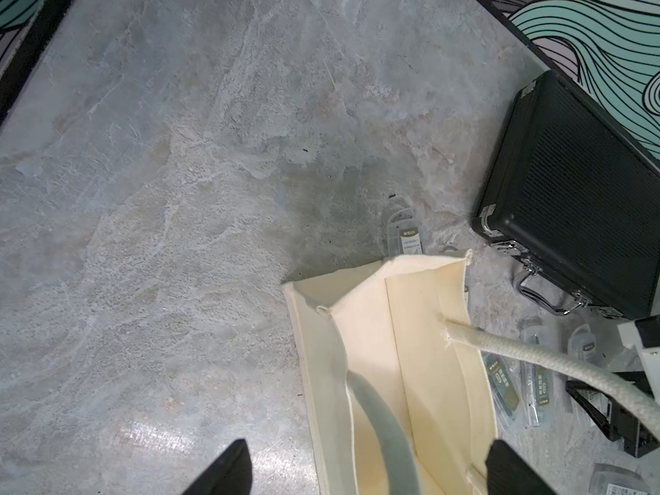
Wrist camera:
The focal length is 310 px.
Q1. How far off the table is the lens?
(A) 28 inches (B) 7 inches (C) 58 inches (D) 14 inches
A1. (D)

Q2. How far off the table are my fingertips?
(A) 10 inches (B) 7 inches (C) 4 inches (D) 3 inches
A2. (A)

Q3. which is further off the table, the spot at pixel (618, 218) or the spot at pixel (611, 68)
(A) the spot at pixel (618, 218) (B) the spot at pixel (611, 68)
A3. (A)

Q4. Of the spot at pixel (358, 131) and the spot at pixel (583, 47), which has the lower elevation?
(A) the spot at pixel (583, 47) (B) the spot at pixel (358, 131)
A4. (B)

